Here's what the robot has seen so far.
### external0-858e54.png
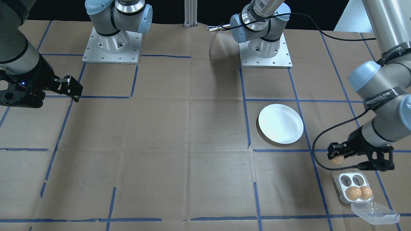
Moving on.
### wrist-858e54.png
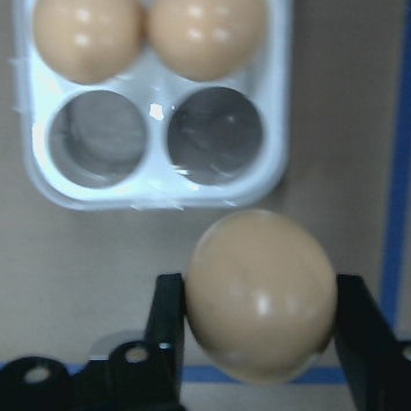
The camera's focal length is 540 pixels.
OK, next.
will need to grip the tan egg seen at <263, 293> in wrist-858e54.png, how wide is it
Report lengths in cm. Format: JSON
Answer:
{"value_cm": 3.9}
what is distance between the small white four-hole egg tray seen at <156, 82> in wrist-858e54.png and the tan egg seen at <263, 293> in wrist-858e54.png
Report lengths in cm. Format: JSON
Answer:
{"value_cm": 10.3}
